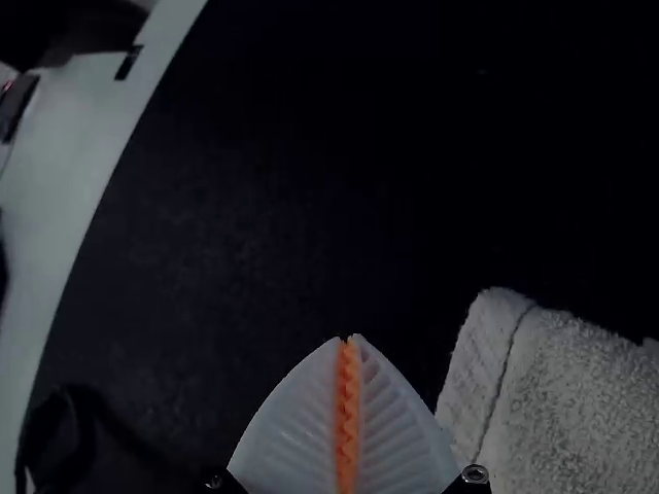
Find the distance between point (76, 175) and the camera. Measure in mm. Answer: 577
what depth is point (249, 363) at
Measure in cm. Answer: 27.4
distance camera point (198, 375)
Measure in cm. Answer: 29.9
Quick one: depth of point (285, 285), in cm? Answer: 27.3
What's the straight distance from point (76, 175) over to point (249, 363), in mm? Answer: 420
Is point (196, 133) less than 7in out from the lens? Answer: No.
